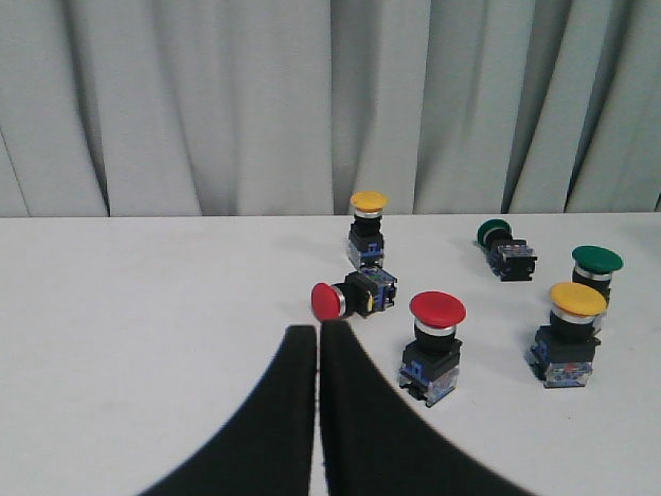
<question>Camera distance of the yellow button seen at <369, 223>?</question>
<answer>Approximately 53.1 centimeters.</answer>
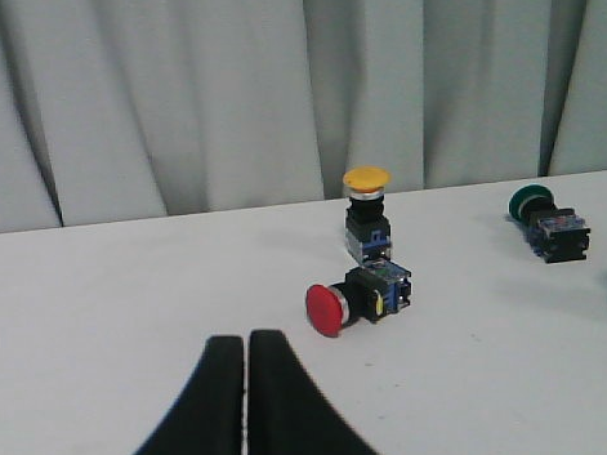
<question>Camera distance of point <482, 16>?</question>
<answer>Approximately 58.8 centimeters.</answer>
